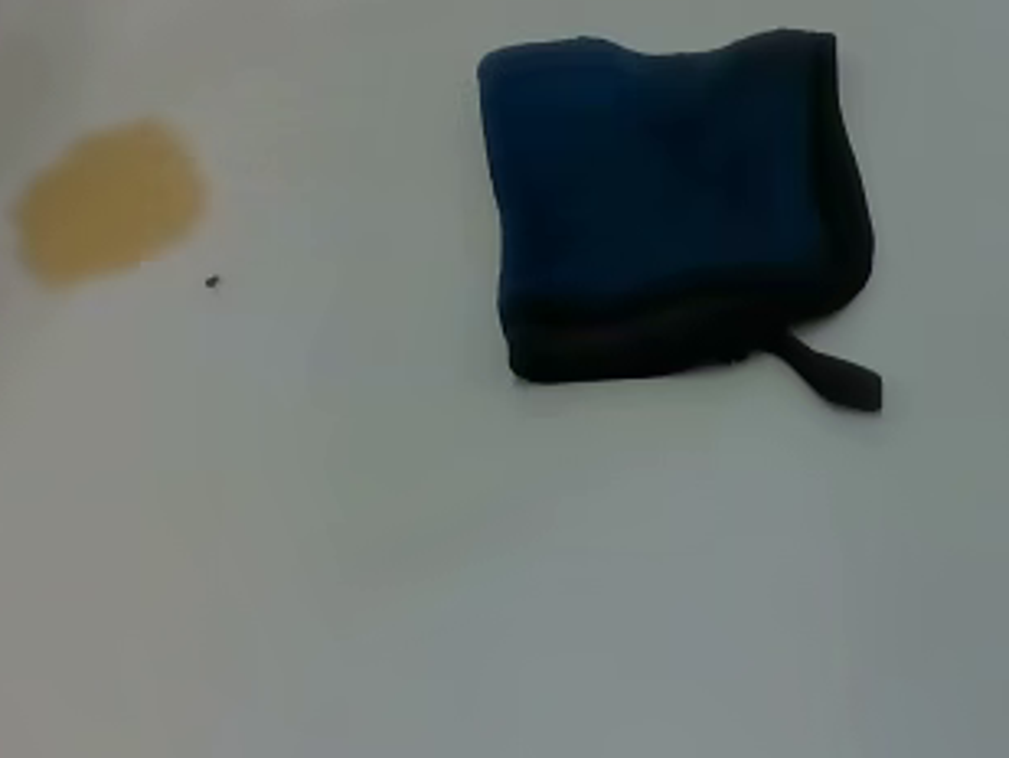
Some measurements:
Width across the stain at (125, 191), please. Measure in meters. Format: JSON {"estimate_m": 0.056}
